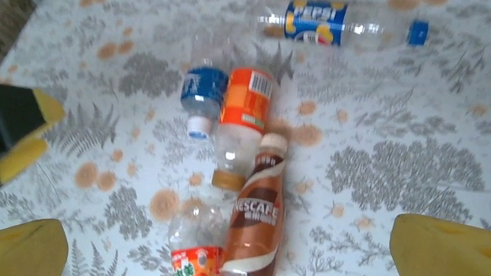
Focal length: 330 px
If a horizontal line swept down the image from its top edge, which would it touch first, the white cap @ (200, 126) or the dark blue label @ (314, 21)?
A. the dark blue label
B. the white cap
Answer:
A
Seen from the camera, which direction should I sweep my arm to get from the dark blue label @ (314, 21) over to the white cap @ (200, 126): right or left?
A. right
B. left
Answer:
B
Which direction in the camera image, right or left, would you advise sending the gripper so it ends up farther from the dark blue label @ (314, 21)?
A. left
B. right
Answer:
A
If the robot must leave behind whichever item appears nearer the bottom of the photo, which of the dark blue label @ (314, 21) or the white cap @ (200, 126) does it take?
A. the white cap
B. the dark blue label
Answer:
B
